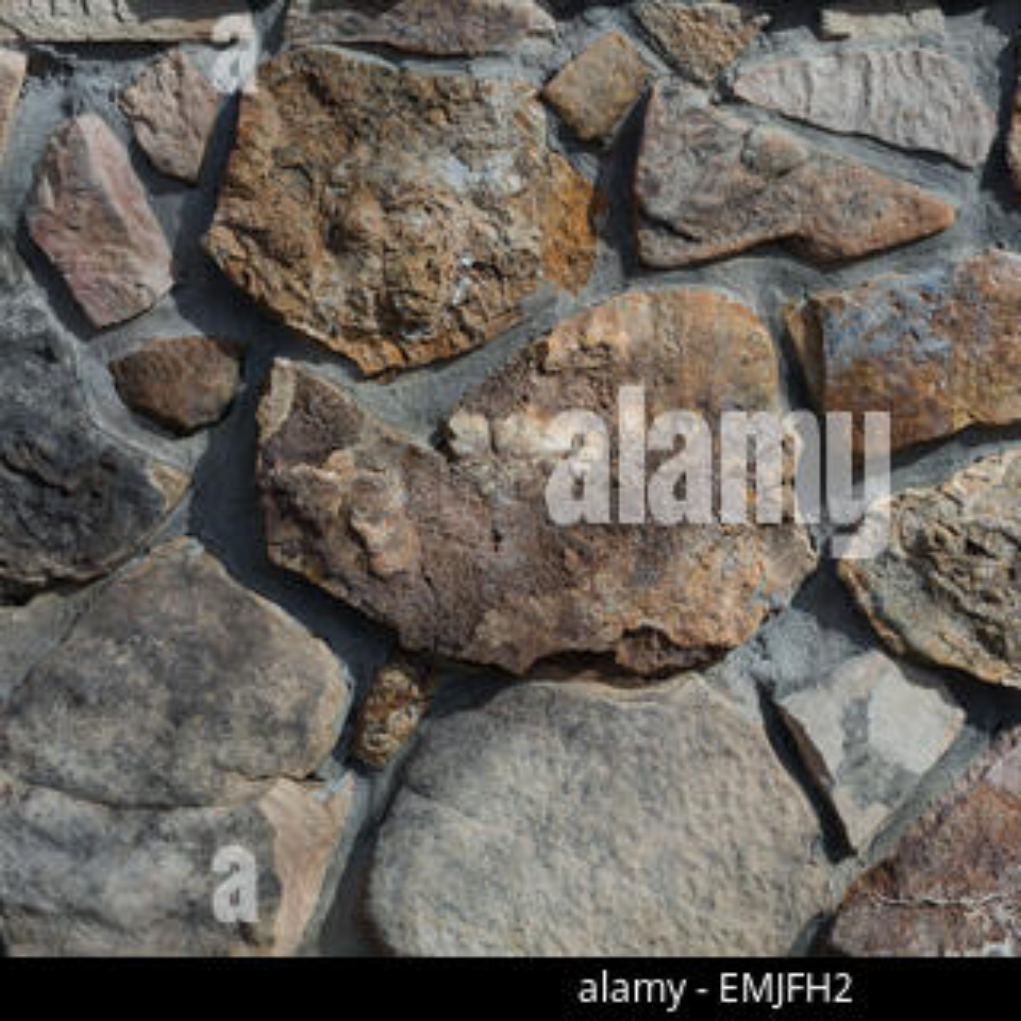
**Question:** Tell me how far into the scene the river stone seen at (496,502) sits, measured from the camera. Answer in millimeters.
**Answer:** Around 1536 mm.

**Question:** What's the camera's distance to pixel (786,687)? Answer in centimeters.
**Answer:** Around 158.6 cm.

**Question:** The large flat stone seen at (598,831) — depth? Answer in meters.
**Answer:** Around 1.565 m.

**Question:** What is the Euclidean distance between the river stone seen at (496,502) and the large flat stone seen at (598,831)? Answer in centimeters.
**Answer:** Around 24.4 cm.

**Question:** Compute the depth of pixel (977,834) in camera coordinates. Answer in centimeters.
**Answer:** Around 160.4 cm.

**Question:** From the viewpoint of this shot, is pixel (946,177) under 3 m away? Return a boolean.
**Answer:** True

